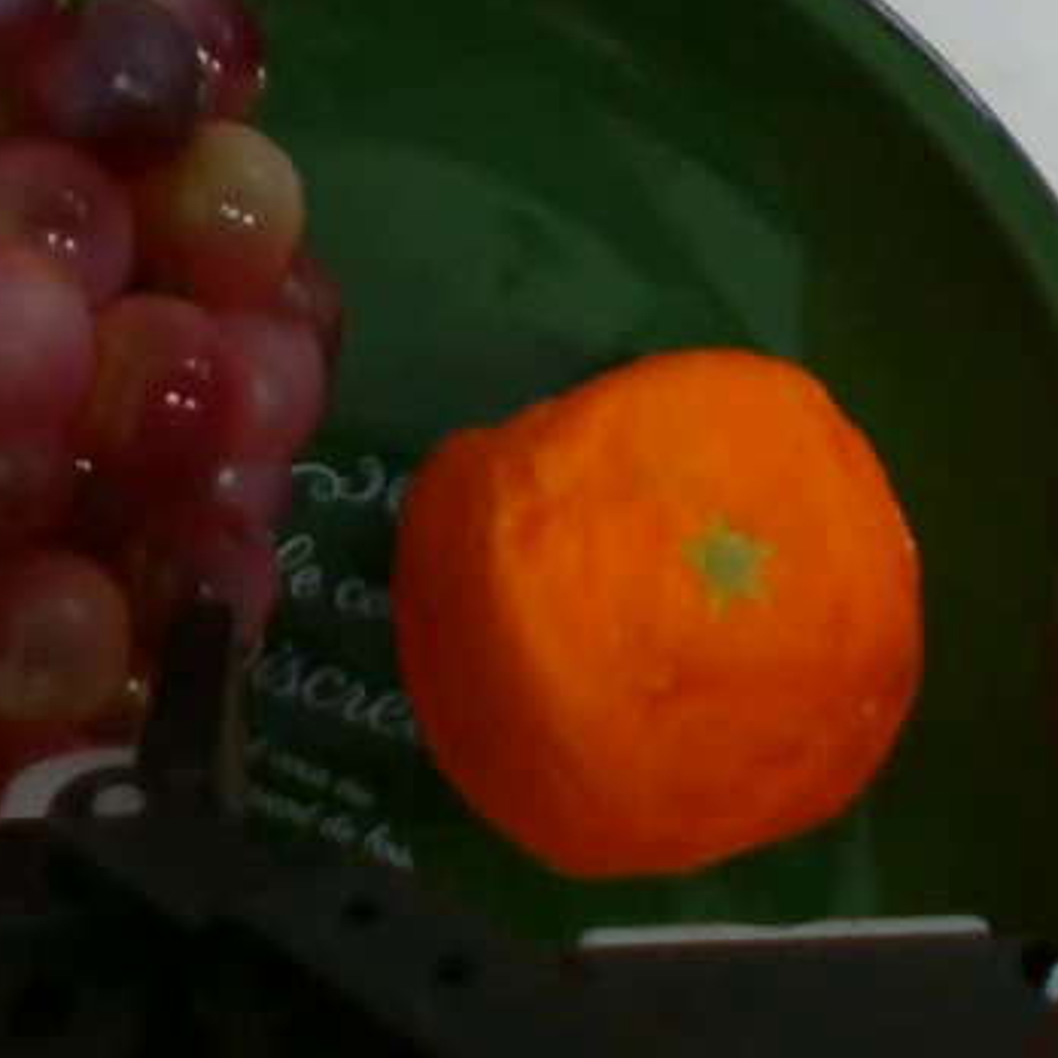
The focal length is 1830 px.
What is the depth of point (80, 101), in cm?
20.7
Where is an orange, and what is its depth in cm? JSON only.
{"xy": [661, 573], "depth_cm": 19.4}
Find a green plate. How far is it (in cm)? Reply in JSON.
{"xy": [594, 117], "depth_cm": 25.1}
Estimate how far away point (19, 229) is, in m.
0.199
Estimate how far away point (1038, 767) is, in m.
0.227
